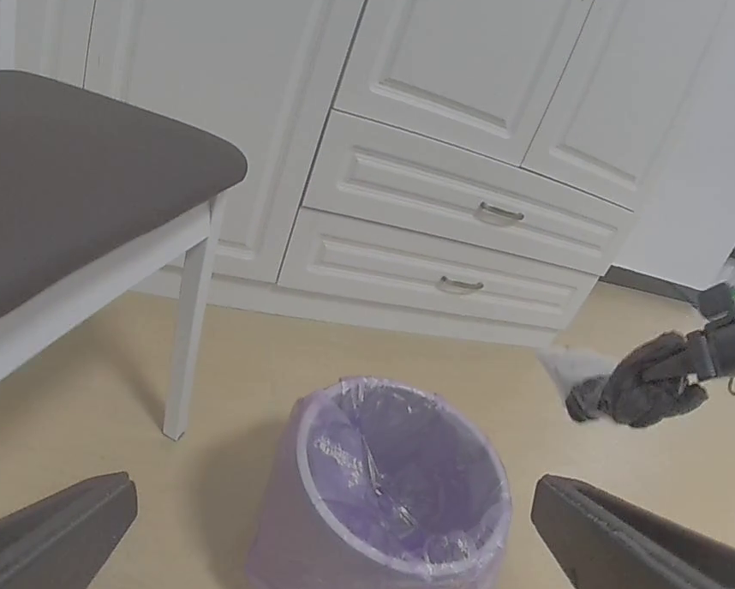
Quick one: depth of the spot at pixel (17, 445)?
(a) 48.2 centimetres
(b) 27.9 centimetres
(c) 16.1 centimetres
a

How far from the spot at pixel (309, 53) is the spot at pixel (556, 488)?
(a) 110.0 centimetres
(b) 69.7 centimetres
b

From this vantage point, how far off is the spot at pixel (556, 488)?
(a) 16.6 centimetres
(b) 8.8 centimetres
b

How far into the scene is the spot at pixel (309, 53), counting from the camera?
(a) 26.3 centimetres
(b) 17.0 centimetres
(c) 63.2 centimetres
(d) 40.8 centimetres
c

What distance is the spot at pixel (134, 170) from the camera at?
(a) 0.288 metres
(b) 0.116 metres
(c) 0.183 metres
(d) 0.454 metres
a

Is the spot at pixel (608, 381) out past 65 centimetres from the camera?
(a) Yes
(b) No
b

